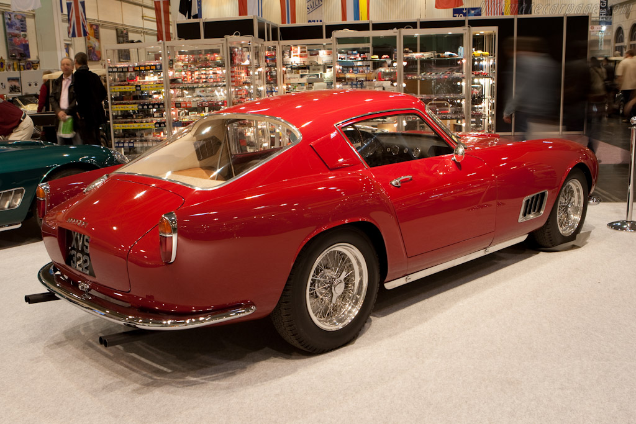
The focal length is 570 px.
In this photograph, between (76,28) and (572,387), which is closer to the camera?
(572,387)

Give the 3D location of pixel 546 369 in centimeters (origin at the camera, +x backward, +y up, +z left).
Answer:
(-292, -81, -117)

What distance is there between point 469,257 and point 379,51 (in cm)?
746

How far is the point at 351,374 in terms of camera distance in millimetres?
2932

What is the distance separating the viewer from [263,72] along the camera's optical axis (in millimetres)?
11211

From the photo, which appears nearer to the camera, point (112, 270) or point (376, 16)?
point (112, 270)

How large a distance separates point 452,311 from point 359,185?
1132mm

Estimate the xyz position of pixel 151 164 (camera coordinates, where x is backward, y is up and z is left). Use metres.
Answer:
(-3.38, 0.28, 0.99)

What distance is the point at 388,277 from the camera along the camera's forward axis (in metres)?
3.44

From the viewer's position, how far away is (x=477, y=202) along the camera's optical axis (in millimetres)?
3779

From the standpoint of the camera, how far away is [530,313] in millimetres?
3611

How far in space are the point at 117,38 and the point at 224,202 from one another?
893 inches

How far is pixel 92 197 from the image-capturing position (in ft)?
10.6

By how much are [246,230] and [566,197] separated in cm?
327

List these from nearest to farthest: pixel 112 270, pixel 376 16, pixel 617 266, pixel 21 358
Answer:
1. pixel 112 270
2. pixel 21 358
3. pixel 617 266
4. pixel 376 16

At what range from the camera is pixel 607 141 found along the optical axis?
40.8 feet

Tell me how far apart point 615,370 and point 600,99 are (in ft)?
23.9

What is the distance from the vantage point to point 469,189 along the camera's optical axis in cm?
372

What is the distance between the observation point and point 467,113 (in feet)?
32.9

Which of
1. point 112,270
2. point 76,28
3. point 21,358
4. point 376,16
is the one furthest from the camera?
point 376,16

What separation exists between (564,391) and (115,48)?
10.1 metres

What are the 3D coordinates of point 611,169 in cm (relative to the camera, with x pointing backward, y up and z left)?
(-878, 65, -451)
